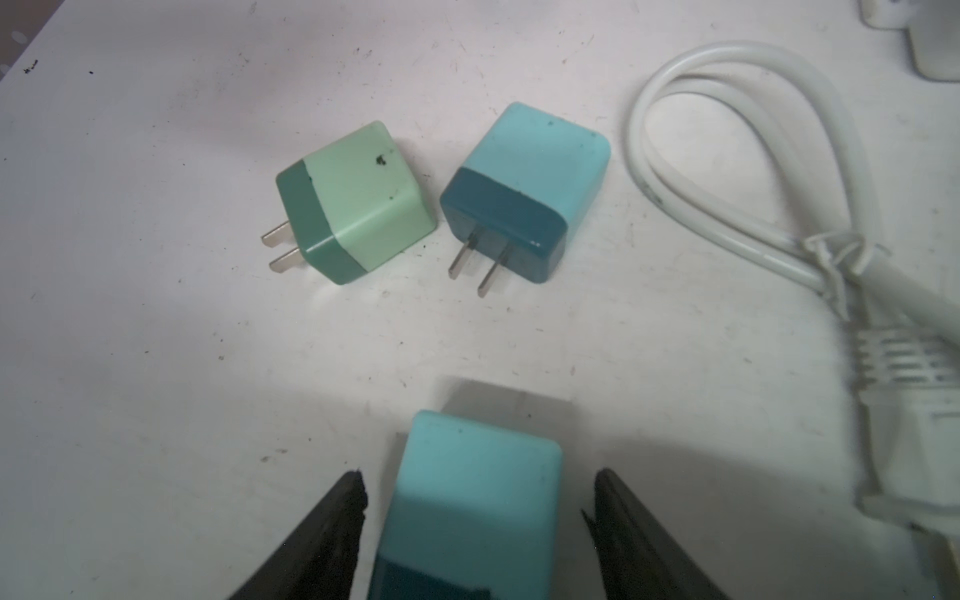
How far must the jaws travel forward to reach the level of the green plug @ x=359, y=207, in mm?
52 mm
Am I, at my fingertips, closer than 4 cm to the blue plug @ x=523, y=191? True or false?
false
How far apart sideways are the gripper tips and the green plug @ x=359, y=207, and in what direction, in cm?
left 3.8 cm
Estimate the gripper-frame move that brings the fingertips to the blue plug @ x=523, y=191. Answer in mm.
right 15 mm; up 67 mm; forward 44 mm
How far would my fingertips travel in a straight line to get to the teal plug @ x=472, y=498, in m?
0.015 m
